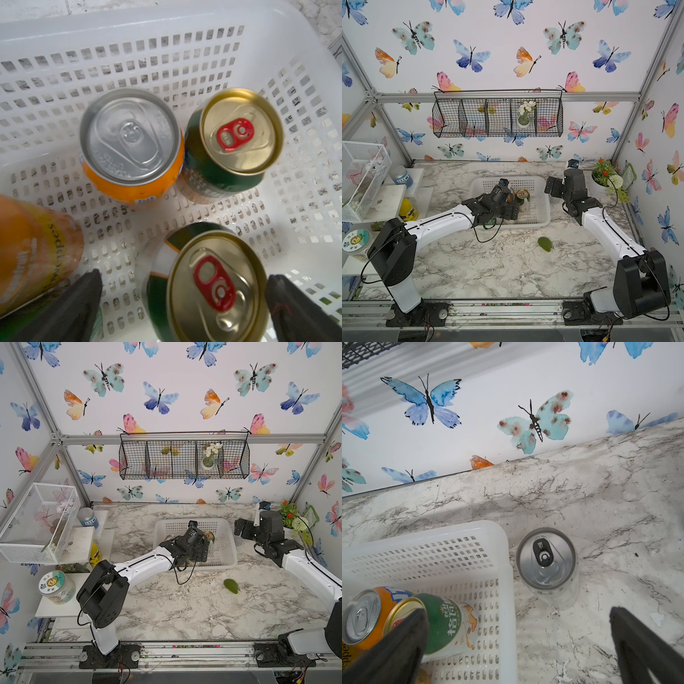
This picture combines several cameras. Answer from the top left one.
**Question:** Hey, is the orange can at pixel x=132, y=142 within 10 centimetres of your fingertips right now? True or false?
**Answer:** True

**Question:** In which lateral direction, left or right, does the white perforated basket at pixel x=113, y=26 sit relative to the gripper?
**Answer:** Left

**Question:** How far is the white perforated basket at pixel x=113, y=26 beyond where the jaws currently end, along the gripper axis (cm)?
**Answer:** ~10.8 centimetres

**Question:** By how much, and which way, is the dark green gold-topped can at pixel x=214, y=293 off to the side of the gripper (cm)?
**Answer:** Right by 1.5 centimetres

